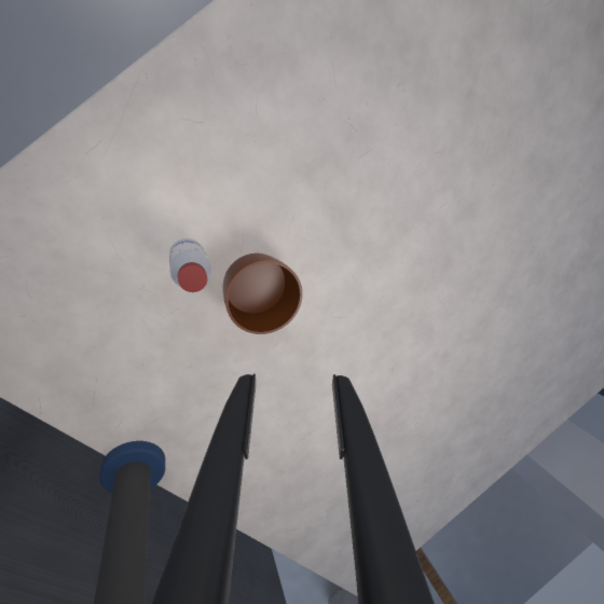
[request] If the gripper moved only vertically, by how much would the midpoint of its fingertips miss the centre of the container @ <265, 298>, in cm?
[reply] 11.0
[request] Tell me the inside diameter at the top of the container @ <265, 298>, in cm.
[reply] 9.5
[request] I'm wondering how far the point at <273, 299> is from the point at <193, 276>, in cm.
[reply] 16.4
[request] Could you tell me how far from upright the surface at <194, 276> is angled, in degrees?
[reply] 90
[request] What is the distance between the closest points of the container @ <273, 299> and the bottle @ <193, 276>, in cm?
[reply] 2.7
